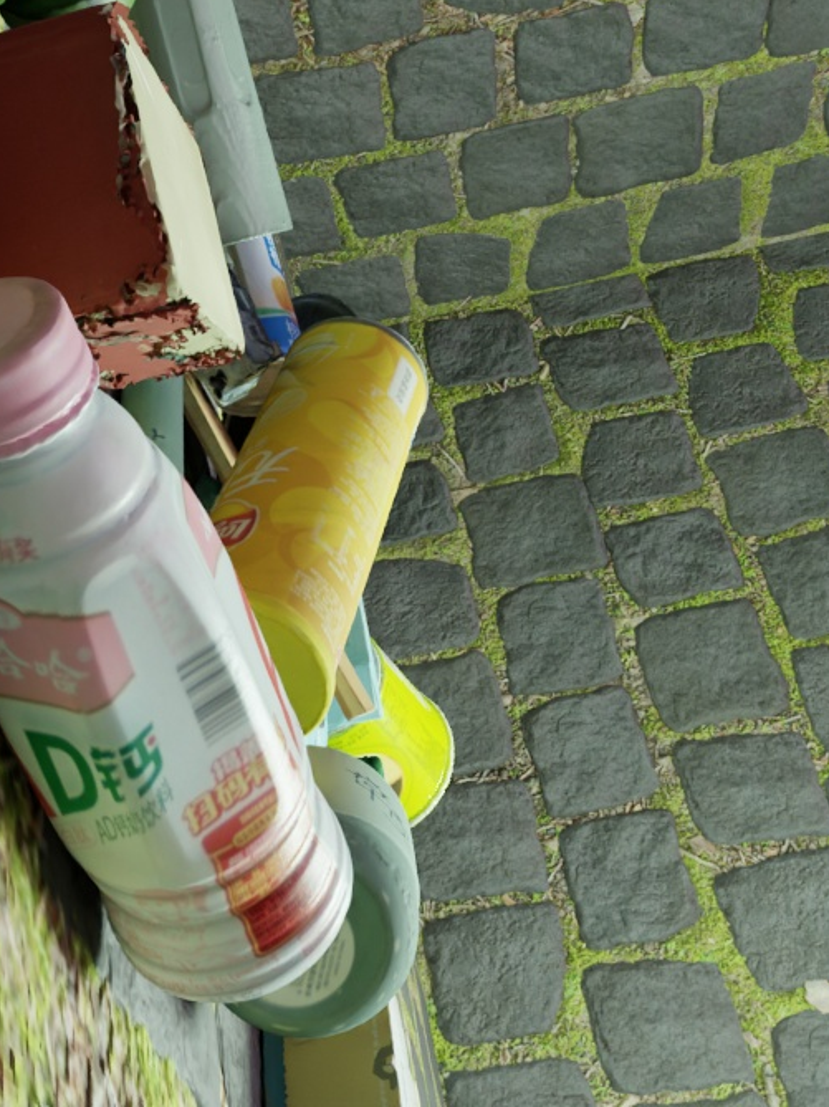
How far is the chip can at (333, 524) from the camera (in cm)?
61.5
